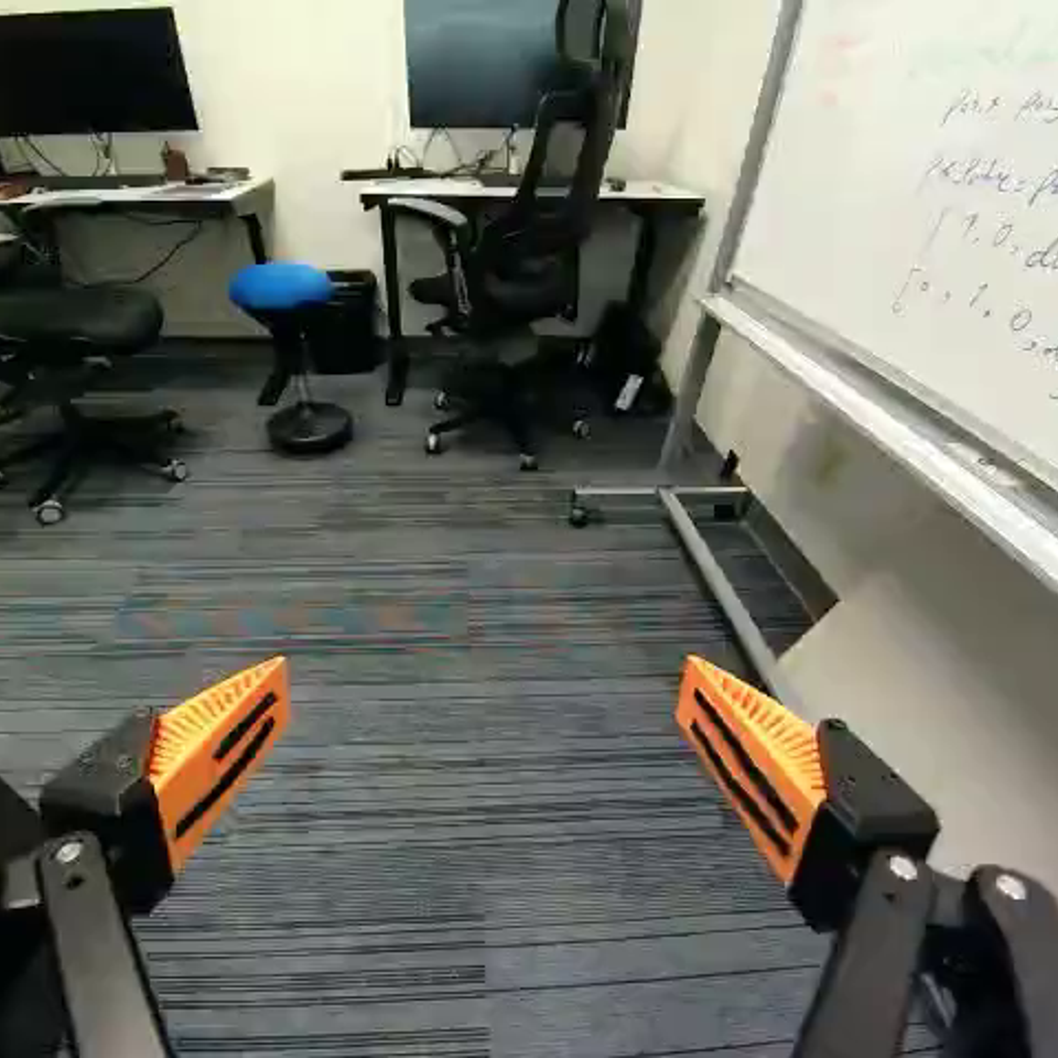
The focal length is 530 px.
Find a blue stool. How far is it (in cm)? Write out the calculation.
Position in the image: (285, 296)
Edge pixels: (278, 264), (304, 451)
Size in pixels = sqrt((304 - 278)^2 + (451 - 264)^2) = 189 px
Actual size ≈ 60.5 cm
Distance from the camera = focal length * actual size / size in pixels = 530 * 60.5 / 189 = 169.7 cm
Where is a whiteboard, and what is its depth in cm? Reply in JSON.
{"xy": [951, 214], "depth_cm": 66.0}
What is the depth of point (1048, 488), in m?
0.568
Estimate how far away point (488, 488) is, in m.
1.816
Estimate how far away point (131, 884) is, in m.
0.110
